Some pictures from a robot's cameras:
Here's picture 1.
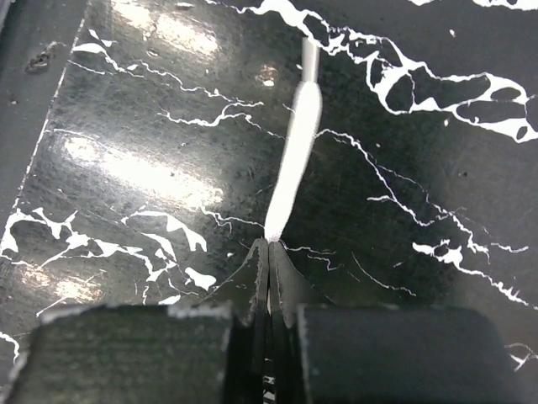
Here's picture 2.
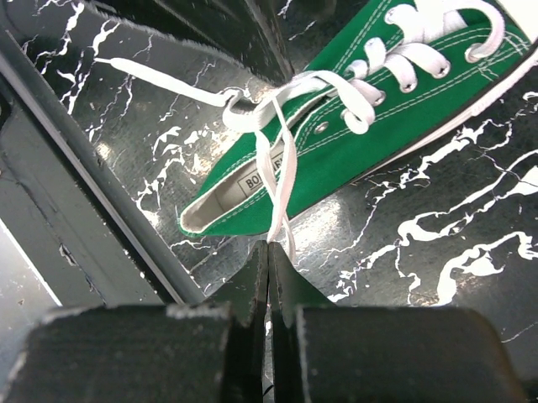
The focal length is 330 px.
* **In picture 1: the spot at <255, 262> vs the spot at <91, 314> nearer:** the spot at <91, 314>
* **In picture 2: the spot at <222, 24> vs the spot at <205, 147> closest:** the spot at <222, 24>
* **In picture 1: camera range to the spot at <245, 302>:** 3.2 inches
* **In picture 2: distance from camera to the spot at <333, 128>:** 7.1 inches
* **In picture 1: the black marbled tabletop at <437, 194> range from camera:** 6.1 inches
